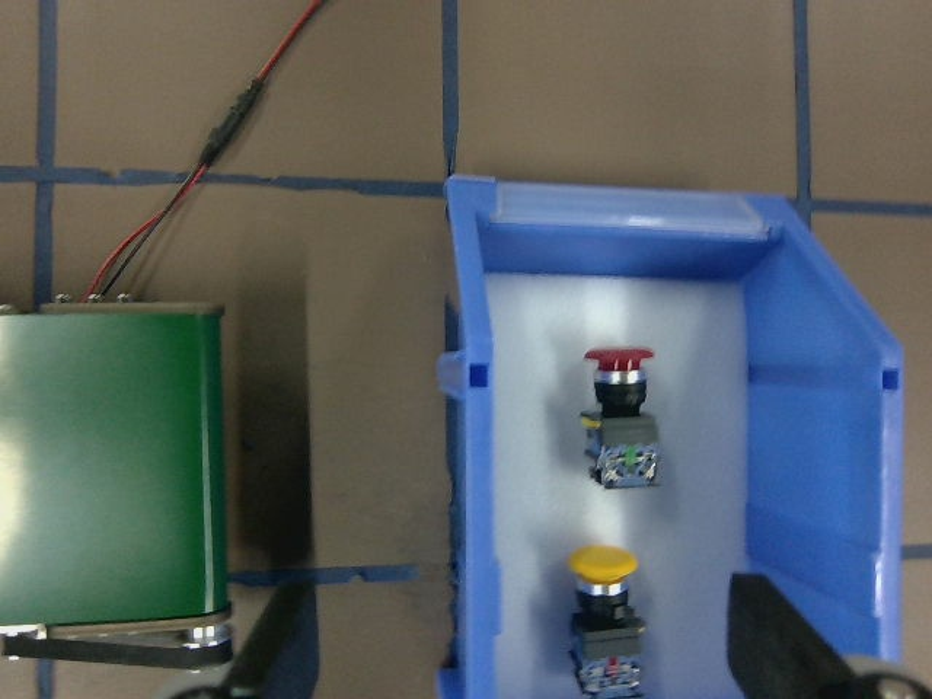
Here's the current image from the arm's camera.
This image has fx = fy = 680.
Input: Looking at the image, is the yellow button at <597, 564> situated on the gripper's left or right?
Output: right
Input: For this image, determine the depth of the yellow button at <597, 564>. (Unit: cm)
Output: 37.6cm
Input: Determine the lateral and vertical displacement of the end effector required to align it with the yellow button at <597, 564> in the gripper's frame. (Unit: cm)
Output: right: 5.9cm / down: 8.5cm
